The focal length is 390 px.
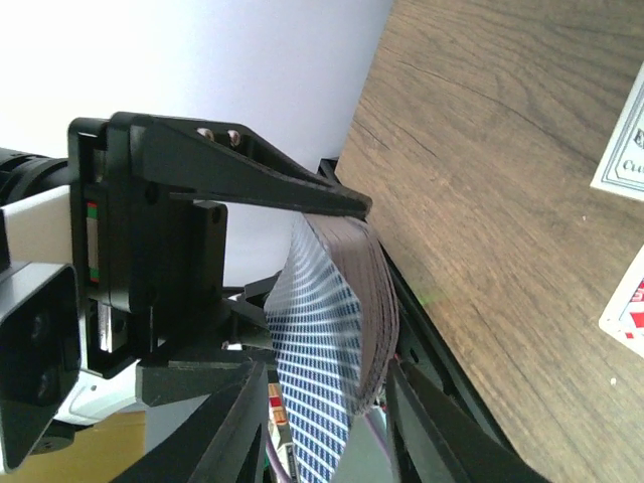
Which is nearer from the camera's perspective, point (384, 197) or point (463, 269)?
point (463, 269)

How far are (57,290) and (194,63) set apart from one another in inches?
17.78

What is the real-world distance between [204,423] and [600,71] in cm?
28.4

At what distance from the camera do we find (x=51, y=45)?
0.43 metres

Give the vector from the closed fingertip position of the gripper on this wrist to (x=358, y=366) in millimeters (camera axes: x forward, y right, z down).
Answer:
(11, 9, -1)

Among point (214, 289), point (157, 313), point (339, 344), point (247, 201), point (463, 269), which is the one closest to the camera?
point (339, 344)

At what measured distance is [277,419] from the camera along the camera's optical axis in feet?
2.31

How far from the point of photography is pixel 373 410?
17.06 inches

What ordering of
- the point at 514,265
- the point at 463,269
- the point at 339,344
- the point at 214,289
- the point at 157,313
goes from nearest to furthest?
the point at 339,344 → the point at 157,313 → the point at 214,289 → the point at 514,265 → the point at 463,269

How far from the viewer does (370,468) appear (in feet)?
1.44

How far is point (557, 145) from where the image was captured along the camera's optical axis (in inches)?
10.04

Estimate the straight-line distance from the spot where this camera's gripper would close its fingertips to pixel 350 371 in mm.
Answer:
13

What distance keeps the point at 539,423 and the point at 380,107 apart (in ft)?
1.17

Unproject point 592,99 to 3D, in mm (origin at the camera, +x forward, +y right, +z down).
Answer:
(236, 165, -87)

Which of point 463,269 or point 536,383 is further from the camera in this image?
point 463,269

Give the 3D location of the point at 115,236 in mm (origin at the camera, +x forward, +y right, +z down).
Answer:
(136, -71, -2)

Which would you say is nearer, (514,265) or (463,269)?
(514,265)

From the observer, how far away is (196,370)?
0.15 meters

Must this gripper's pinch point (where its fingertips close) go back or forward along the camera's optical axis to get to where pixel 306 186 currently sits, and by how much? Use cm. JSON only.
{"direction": "forward", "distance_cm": 3.6}

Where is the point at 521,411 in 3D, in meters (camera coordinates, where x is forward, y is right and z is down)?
(0.269, 0.140, 0.117)

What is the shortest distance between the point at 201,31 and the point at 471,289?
1.376 ft

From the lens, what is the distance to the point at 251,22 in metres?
0.47

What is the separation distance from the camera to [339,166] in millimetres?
559

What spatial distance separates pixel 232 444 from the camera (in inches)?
2.59

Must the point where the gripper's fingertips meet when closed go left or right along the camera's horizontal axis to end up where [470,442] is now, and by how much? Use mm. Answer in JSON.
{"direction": "right", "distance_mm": 20}

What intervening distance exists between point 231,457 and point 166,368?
9.3cm

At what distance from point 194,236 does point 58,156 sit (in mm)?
452
